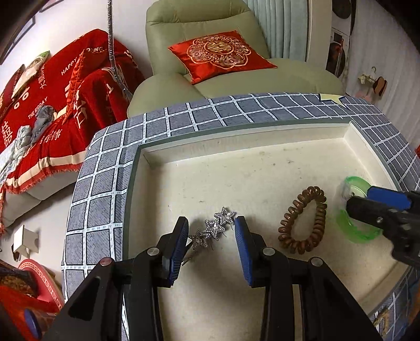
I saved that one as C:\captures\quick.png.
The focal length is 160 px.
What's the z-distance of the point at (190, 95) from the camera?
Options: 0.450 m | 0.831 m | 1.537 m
0.450 m
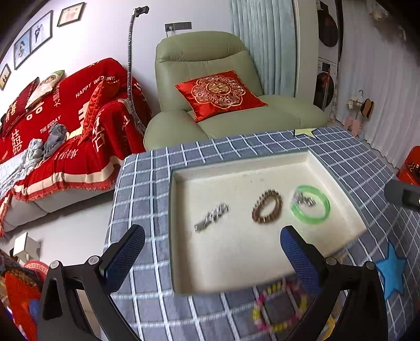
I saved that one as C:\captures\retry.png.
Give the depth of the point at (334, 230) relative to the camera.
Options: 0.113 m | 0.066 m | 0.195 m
0.195 m
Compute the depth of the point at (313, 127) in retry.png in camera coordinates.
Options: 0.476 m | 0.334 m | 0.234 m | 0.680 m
0.680 m
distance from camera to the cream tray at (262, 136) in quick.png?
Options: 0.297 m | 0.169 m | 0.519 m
0.169 m
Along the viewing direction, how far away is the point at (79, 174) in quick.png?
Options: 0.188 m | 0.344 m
0.188 m
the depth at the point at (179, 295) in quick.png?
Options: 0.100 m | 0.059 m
0.100 m
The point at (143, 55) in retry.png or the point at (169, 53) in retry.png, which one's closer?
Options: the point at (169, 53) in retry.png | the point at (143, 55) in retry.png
the point at (169, 53) in retry.png
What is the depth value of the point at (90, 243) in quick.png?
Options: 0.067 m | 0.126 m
0.126 m
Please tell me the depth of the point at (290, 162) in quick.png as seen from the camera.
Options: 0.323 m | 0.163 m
0.163 m
